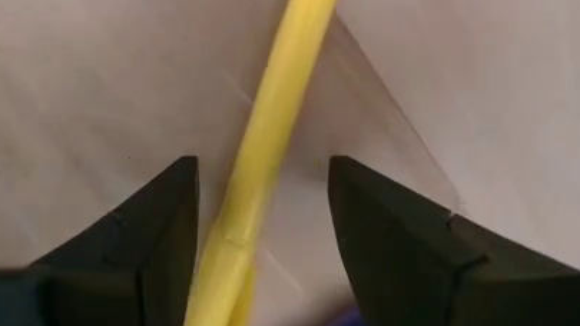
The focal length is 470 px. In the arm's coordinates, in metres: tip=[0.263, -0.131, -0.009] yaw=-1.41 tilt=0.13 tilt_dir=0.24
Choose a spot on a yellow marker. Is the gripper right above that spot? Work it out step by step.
Yellow marker: at (282, 73)
Going straight down, the gripper lands at: (268, 181)
Offset right in the image ≈ 0.002 m
Offset up in the image ≈ 0.027 m
Image right, in the arm's axes = (cos(yaw), sin(yaw)) = (cos(-1.41), sin(-1.41)) = (0.160, -0.987)
Image up, in the arm's axes = (-sin(yaw), cos(yaw)) = (0.987, 0.160)
Move = offset right × image right + offset up × image up = 0.002 × (0.160, -0.987) + 0.027 × (0.987, 0.160) = (0.027, 0.002) m
Goal = tip + move = (0.263, -0.131) + (0.027, 0.002) = (0.290, -0.129) m
Length of the move = √(0.027² + 0.002²) = 0.027 m
Lined up (within 0.02 m)? 0.027 ≥ 0.02, so no
